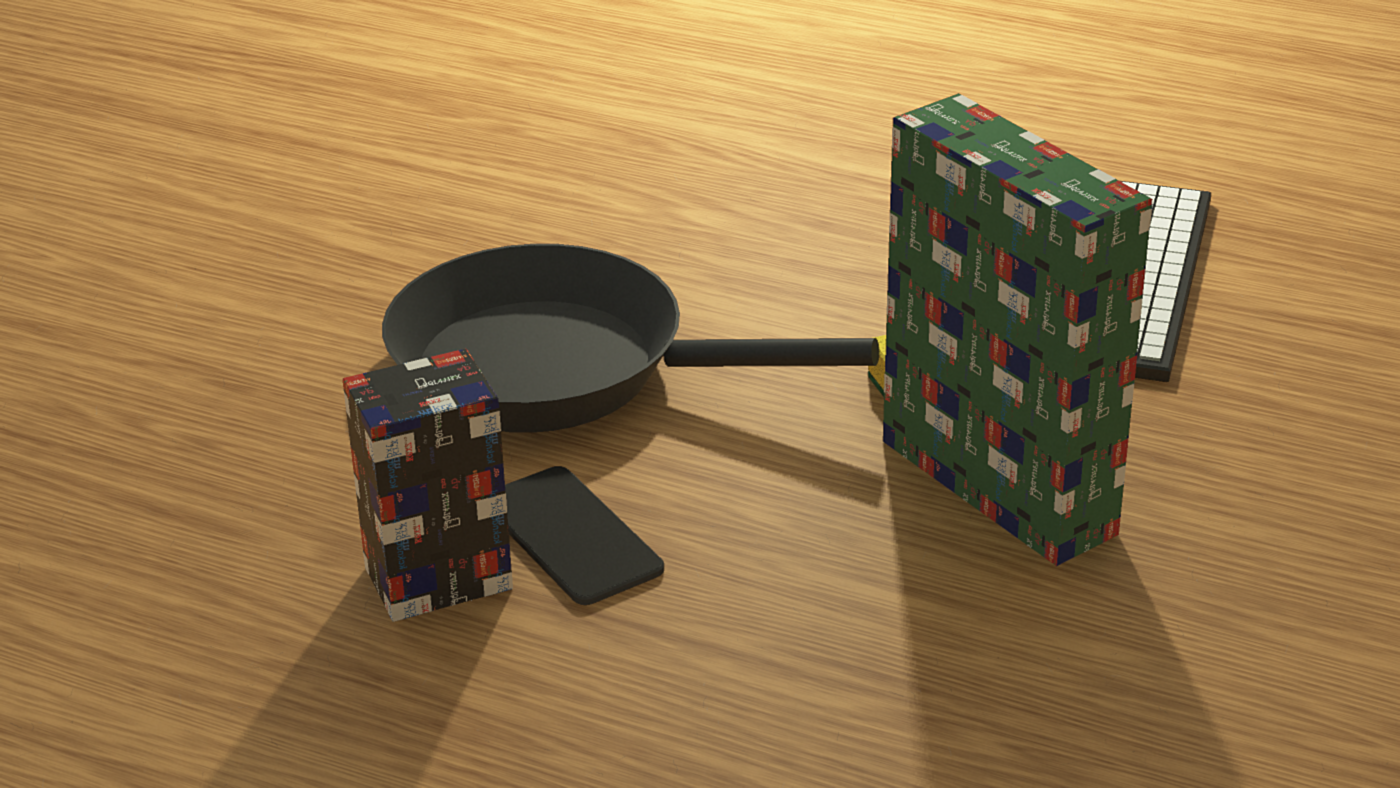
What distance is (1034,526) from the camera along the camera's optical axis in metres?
1.73

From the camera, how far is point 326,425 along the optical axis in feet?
6.19

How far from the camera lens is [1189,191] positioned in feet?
7.02

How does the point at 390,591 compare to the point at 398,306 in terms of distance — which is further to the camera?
the point at 398,306

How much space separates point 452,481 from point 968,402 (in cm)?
38.2

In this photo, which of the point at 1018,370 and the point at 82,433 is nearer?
the point at 1018,370

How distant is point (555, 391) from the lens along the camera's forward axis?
1915 mm

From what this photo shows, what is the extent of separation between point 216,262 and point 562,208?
312 millimetres

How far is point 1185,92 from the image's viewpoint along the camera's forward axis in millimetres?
2338

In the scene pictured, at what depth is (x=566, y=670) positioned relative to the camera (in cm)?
163.8

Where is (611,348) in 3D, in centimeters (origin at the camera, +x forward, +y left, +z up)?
(196.6, 7.3, 3.7)

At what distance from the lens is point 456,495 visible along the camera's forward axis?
164.8 cm

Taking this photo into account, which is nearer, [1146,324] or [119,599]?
[119,599]

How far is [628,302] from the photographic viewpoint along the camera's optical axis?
6.557 feet

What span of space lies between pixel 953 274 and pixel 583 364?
0.37 meters

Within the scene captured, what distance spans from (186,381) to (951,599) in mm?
663

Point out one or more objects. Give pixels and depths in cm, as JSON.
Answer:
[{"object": "phone", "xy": [577, 537], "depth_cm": 174.8}]

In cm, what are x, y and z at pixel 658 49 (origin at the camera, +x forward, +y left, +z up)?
(243.7, 4.2, 35.0)
